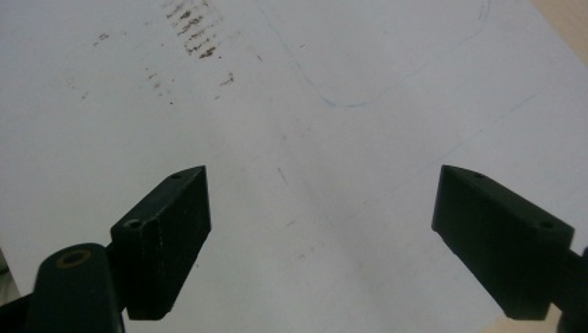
Could you estimate how far the surface at x=401, y=88 is from the camera, in centimetres? 25.8 cm
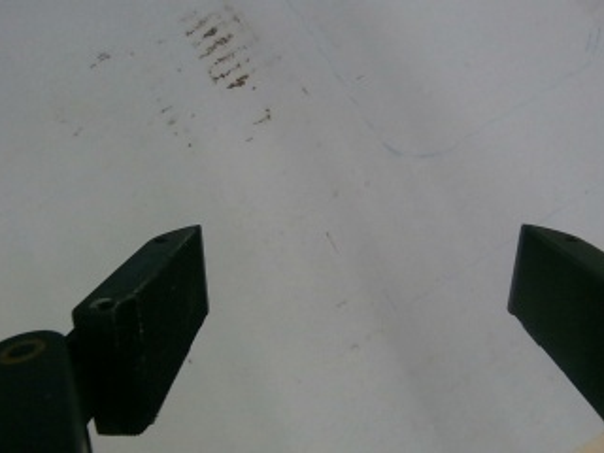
Could you estimate how far the surface at x=199, y=293 is from the camera, in centimetres? 10.0 cm
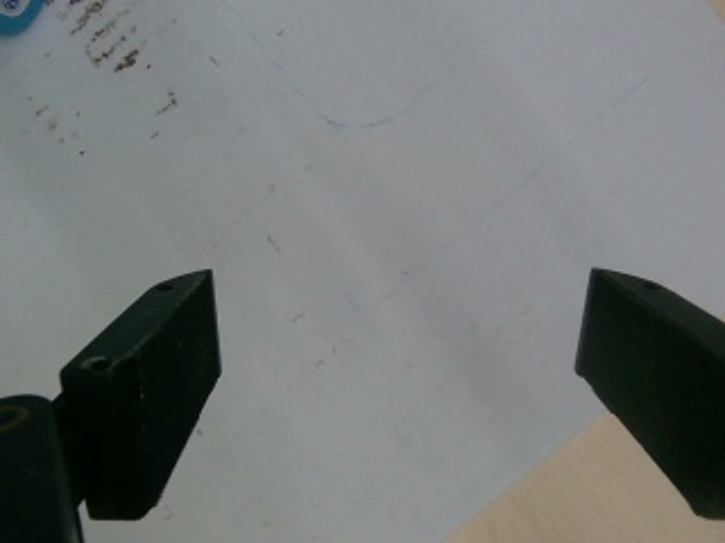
Could you estimate how far the surface at x=211, y=57 is from the camera, in centimetres? 26.6 cm
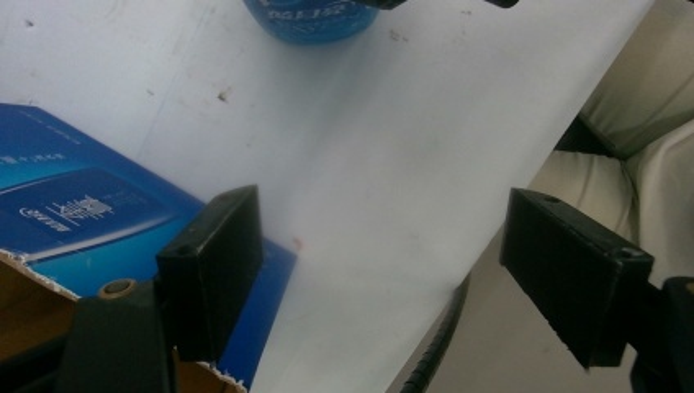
Could you estimate how far the surface at x=431, y=53 is from the camera, in centimetres? 27.9 cm
